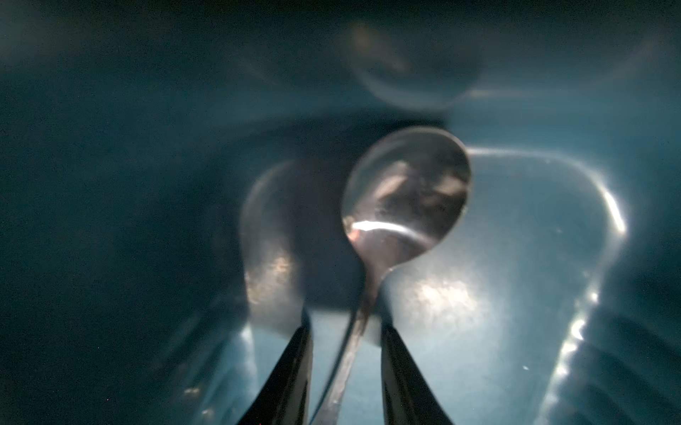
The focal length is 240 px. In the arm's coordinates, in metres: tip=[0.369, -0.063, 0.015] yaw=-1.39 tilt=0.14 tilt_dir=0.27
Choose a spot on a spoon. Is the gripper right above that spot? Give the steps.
Spoon: at (415, 198)
Where the gripper would land: (341, 333)
Gap right in the picture ≈ 0.023 m
Gap up in the picture ≈ 0.056 m
Picture right, in the arm's axes = (cos(yaw), sin(yaw)) = (cos(-1.39), sin(-1.39)) = (0.180, -0.984)
Picture up, in the arm's axes = (-sin(yaw), cos(yaw)) = (0.984, 0.180)
Move = gap right × picture right + gap up × picture up = 0.023 × (0.180, -0.984) + 0.056 × (0.984, 0.180) = (0.059, -0.013) m
Goal = tip + move = (0.369, -0.063) + (0.059, -0.013) = (0.428, -0.076) m
Distance to move = √(0.059² + (-0.013)²) = 0.060 m
Lined up (within 0.02 m)? 0.060 ≥ 0.02, so no
